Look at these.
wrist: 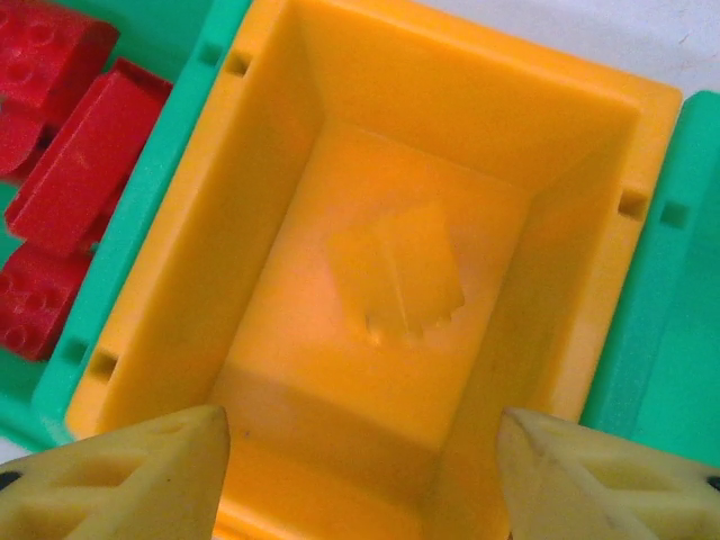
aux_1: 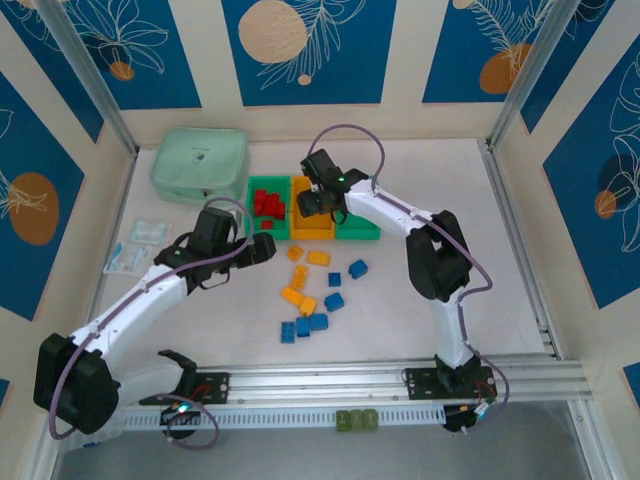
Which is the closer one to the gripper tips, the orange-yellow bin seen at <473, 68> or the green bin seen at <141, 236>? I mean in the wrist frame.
green bin
